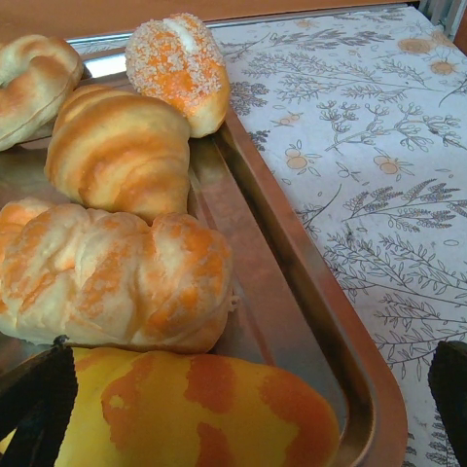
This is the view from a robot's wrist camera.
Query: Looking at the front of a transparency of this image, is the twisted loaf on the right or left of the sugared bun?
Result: Left.
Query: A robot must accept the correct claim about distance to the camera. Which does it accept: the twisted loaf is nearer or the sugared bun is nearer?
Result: The twisted loaf is nearer.
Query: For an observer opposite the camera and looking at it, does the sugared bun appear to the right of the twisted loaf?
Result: No.
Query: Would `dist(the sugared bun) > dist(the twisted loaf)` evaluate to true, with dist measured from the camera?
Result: Yes.
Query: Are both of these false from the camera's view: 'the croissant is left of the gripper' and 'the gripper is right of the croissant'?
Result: No.
